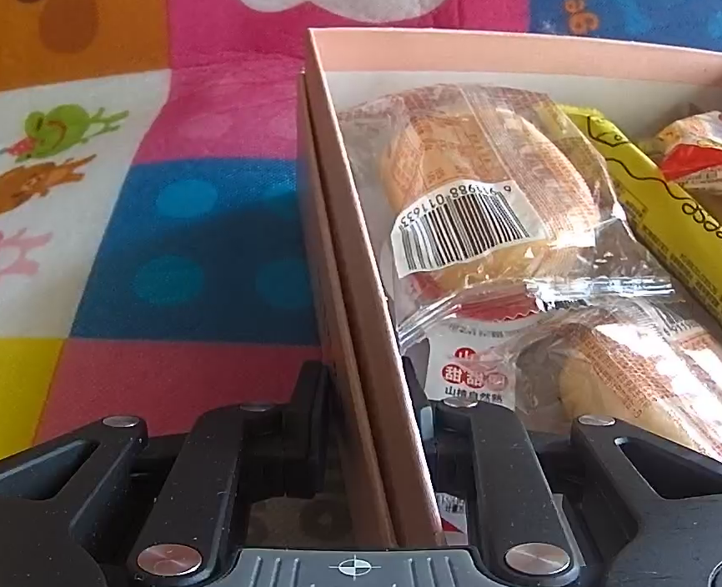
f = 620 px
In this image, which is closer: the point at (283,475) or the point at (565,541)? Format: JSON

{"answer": "point at (565,541)"}

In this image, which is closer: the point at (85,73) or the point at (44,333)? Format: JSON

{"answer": "point at (44,333)"}

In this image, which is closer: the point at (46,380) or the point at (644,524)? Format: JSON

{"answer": "point at (644,524)"}

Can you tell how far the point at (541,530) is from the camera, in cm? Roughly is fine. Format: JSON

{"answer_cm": 7}

